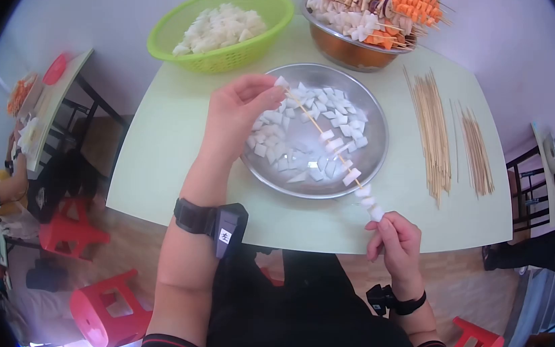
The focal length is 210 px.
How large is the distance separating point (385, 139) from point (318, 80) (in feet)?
0.537

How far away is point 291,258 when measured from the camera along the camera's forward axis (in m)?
0.525

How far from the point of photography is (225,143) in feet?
0.731

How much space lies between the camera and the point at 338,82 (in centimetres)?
34.7

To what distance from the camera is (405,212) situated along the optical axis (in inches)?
11.84

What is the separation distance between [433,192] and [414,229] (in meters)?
0.145

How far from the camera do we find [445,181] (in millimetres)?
310

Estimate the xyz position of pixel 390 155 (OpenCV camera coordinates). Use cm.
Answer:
(20.5, -3.2, 33.6)

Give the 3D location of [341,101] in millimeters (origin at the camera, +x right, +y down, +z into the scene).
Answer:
(116, -132, 351)

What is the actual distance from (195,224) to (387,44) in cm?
39.7

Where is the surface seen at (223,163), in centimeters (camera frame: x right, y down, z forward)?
(-6.3, -1.1, 23.5)

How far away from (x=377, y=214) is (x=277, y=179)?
0.500 ft

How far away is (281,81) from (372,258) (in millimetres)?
267

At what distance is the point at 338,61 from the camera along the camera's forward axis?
0.373m

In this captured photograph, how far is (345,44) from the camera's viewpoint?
0.325 m

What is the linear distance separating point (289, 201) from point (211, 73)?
0.914 feet

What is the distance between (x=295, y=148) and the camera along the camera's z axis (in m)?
0.329

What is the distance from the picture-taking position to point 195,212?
8.97 inches
